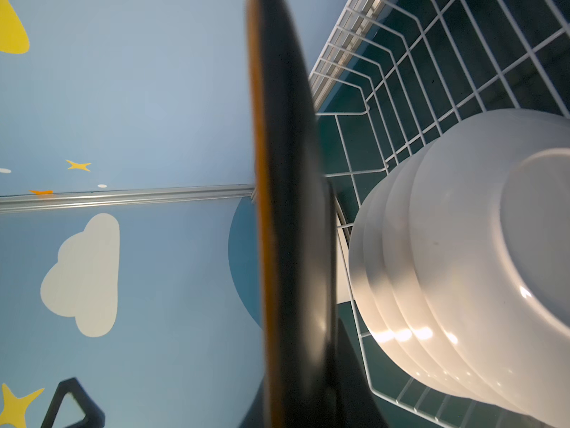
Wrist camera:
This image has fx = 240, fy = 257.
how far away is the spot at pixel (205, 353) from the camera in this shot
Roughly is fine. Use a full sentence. The spot at pixel (205, 353) lies at roughly 76 centimetres from the camera.
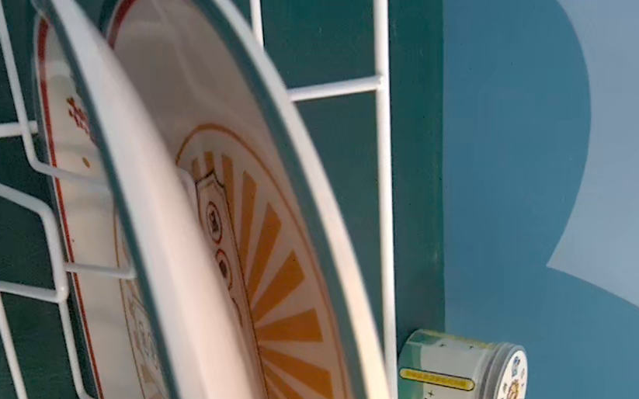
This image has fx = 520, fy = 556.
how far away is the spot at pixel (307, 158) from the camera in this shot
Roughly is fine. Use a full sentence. The spot at pixel (307, 158) lies at roughly 9 centimetres from the camera.
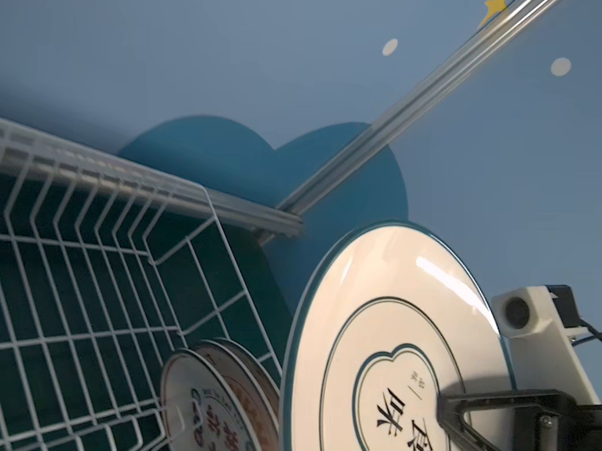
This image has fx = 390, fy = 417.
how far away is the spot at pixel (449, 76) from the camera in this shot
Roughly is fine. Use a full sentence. The spot at pixel (449, 76) lies at roughly 75 centimetres from the camera.
